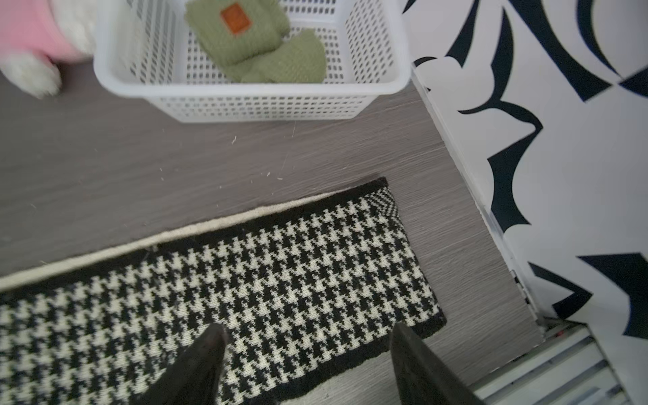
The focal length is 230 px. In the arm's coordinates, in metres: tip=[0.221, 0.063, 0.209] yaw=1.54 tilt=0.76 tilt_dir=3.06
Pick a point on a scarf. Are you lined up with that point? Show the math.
Scarf: pixel (245, 280)
Going straight down, the gripper lands at: (309, 294)
Gap right in the picture ≈ -0.082 m
Gap up in the picture ≈ 0.015 m
Picture right, in the arm's axes = (cos(yaw), sin(yaw)) = (cos(1.54), sin(1.54)) = (0.031, 1.000)
Picture up, in the arm's axes = (-sin(yaw), cos(yaw)) = (-1.000, 0.031)
Move = gap right × picture right + gap up × picture up = -0.082 × (0.031, 1.000) + 0.015 × (-1.000, 0.031) = (-0.018, -0.082) m
New position = tip + move = (0.221, 0.063) + (-0.018, -0.082) = (0.203, -0.019) m
Length of the move = √((-0.018)² + (-0.082)²) = 0.084 m
Lined up (within 0.02 m)? 0.084 ≥ 0.02, so no
